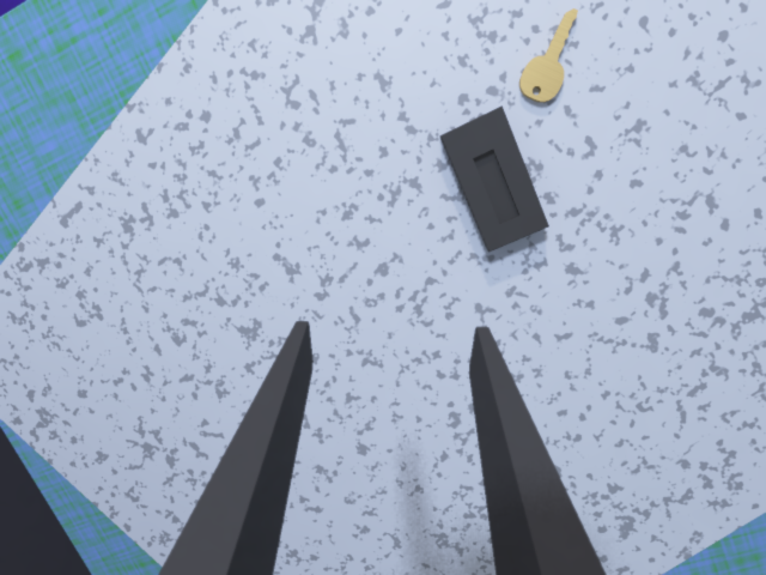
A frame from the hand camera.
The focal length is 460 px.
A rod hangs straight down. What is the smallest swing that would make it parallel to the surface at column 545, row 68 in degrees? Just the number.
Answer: 90
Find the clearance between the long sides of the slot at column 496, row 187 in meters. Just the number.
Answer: 0.01
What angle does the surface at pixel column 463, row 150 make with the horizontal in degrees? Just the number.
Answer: 0
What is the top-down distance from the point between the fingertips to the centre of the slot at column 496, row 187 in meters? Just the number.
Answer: 0.06
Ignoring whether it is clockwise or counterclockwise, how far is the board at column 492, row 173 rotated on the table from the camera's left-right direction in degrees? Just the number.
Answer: 65
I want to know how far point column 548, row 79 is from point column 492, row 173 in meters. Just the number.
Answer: 0.05
